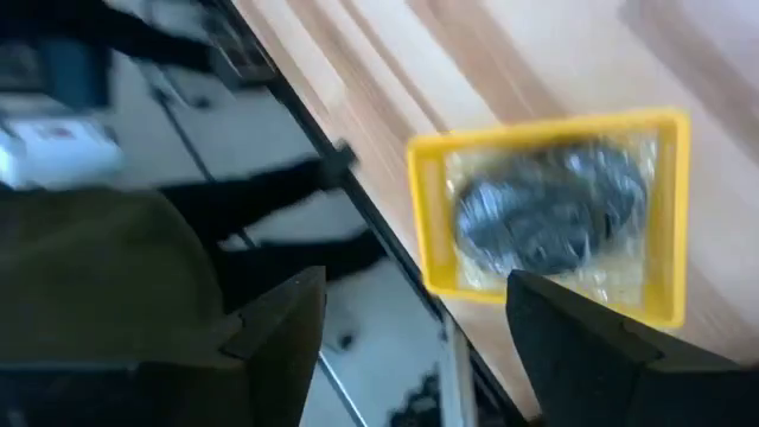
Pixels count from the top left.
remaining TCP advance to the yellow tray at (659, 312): 7.8 centimeters
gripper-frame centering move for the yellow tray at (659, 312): right 13.9 centimeters, down 6.4 centimeters
